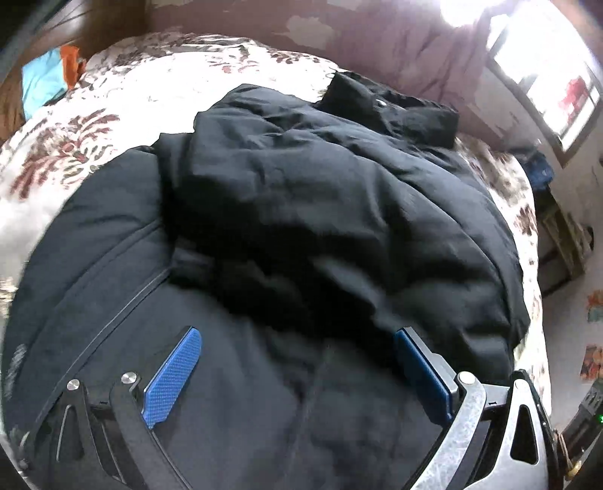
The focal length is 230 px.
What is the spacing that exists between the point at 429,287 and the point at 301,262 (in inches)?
3.07

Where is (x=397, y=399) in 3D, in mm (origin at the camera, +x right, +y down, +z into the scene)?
(59, 82, 108)

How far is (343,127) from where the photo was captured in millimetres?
193

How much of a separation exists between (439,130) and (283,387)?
40.9 centimetres

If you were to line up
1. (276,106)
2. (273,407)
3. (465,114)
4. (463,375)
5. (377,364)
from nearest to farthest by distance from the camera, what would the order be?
(463,375), (273,407), (377,364), (276,106), (465,114)

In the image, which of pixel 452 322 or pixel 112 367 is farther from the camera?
pixel 452 322

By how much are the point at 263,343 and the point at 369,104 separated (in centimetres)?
36.1

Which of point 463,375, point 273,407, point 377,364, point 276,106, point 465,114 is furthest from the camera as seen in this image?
point 465,114

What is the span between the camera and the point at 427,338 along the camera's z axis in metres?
0.113

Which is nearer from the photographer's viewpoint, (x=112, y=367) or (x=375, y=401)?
(x=112, y=367)

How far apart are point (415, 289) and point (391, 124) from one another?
0.977 feet

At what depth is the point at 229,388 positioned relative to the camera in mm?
97

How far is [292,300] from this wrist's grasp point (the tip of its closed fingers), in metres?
0.012

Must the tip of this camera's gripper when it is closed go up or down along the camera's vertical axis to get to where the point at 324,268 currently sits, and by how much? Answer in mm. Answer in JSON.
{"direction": "up", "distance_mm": 30}

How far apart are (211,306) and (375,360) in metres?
0.104

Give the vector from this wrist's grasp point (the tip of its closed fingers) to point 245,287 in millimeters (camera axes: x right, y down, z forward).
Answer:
(-31, -18, 6)

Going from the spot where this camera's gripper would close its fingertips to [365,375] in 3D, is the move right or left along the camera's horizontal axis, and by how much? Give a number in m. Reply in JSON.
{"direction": "right", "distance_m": 0.040}

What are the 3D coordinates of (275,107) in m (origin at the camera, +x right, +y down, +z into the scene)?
(-0.023, -0.163, 0.206)

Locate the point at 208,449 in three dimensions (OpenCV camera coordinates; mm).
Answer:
(-40, 87, 73)

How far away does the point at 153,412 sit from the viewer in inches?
2.14

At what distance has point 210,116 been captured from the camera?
18.2 centimetres

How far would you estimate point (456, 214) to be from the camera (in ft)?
0.432

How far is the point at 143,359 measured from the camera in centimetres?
8.6

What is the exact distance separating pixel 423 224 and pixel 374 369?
93 mm

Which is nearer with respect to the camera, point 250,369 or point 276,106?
point 250,369

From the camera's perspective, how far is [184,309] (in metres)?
0.121

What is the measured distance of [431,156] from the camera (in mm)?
277
